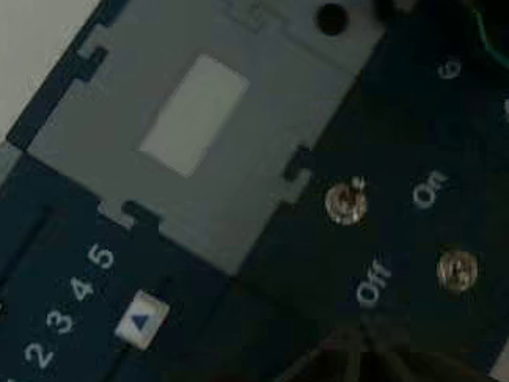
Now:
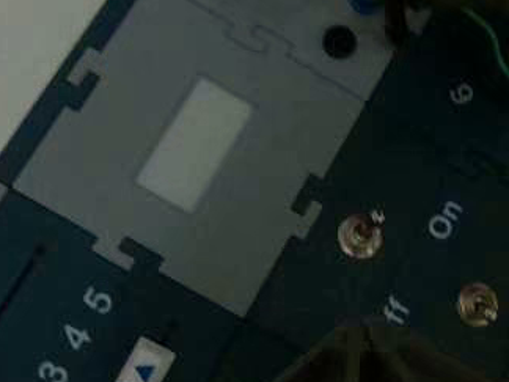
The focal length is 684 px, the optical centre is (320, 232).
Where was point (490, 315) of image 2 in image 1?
[470, 281]
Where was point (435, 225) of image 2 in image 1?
[419, 194]
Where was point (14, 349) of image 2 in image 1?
[25, 298]
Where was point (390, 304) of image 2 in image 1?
[373, 267]
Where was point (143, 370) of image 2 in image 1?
[138, 319]
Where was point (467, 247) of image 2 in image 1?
[449, 216]
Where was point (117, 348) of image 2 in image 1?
[117, 299]
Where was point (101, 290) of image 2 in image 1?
[104, 247]
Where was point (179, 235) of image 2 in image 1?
[178, 198]
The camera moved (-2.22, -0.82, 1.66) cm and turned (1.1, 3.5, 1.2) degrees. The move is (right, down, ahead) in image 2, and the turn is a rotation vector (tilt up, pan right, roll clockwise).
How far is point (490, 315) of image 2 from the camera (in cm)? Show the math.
In image 1: (470, 281)
Lens distortion: small
With the camera's turn undone = (470, 281) rotated by (-1.1, -3.5, -1.2) degrees = (428, 291)
Parallax in x = 428 - 490 = -62 px
Pixels from centre = 428 - 320 = 108 px
Depth = (focal length * move right - pixels from centre * move ahead) / parallax = (684 * (-2.22) - 108 * 1.66) / (-62) = (-1518.48 - 179.28) / (-62) = -1697.76 / (-62) = 27.4 cm
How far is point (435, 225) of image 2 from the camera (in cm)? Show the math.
In image 1: (419, 194)
Lens distortion: small
With the camera's turn undone = (419, 194) rotated by (-1.1, -3.5, -1.2) degrees = (376, 206)
Parallax in x = 376 - 435 = -59 px
Pixels from centre = 376 - 320 = 56 px
Depth = (focal length * move right - pixels from centre * move ahead) / parallax = (684 * (-2.22) - 56 * 1.66) / (-59) = (-1518.48 - 92.96) / (-59) = -1611.44 / (-59) = 27.3 cm
